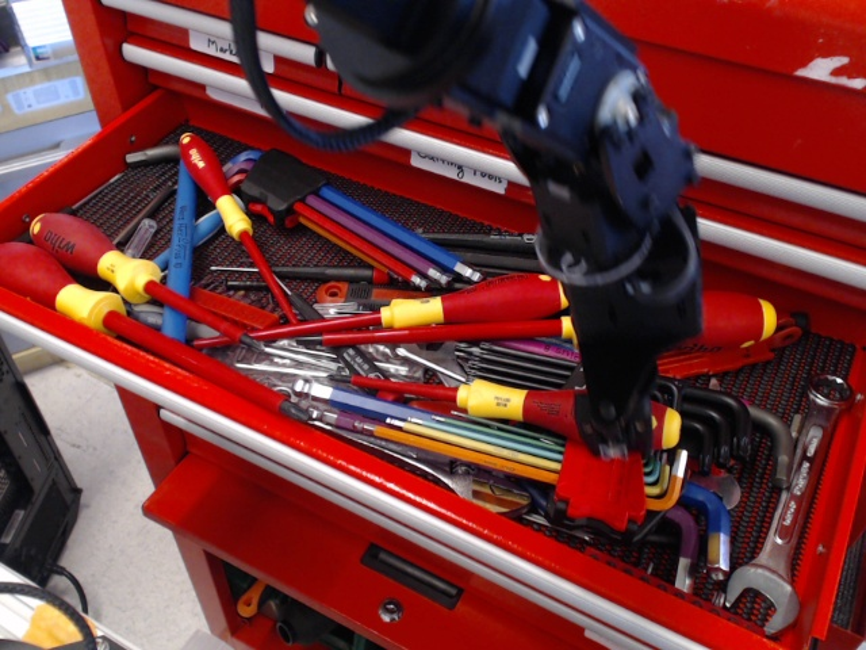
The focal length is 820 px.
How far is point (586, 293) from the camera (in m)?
0.290
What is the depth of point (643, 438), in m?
0.319
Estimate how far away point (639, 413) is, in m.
0.309
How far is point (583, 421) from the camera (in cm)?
31.3
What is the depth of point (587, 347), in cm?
31.4
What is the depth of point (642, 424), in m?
0.310
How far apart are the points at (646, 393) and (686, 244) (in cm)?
6.7
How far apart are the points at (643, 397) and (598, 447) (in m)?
0.040
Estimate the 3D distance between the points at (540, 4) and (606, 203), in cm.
7.6
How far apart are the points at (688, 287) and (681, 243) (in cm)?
1.6
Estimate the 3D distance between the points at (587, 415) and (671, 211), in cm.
8.6
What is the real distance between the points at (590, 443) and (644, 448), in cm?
2.2
